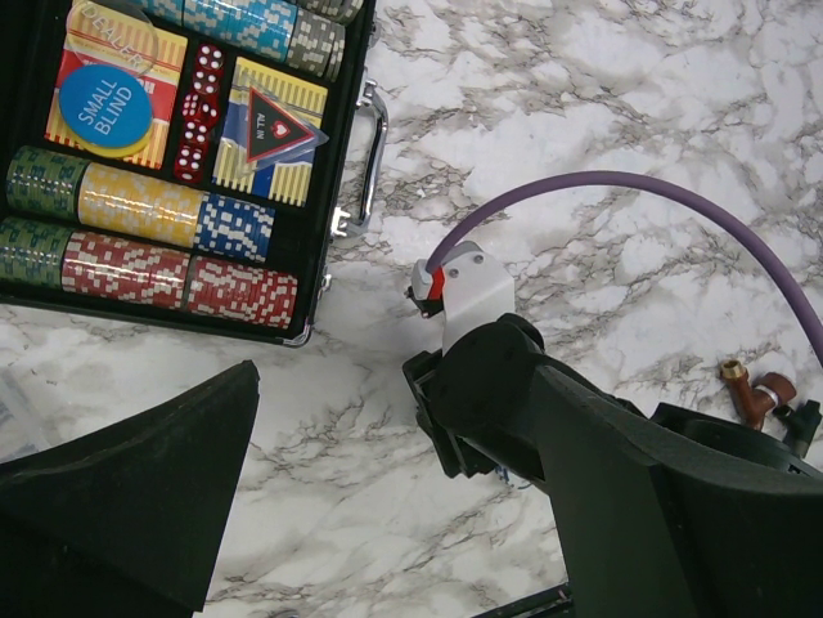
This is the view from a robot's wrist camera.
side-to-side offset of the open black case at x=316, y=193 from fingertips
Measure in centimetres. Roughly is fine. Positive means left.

7

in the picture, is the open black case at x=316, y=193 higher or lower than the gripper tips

higher

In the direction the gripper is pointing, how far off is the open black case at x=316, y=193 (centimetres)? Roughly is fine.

23

